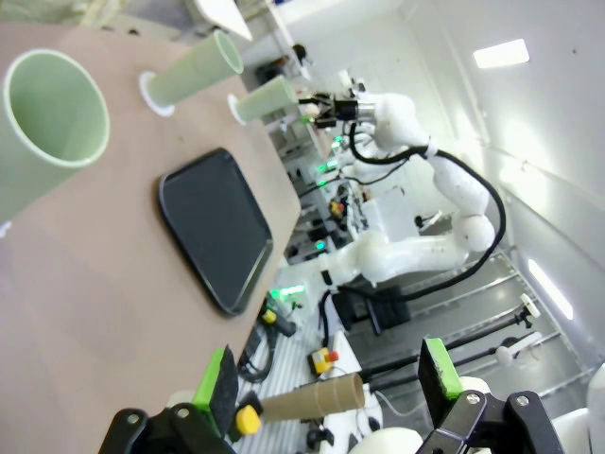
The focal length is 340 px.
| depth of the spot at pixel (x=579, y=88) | 1.5 m. |
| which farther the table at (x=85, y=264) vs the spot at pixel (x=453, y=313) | The spot at pixel (x=453, y=313). |
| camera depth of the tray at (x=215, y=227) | 0.6 m. |
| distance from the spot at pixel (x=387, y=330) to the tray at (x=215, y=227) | 3.4 m. |
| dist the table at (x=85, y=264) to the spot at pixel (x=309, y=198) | 2.2 m. |
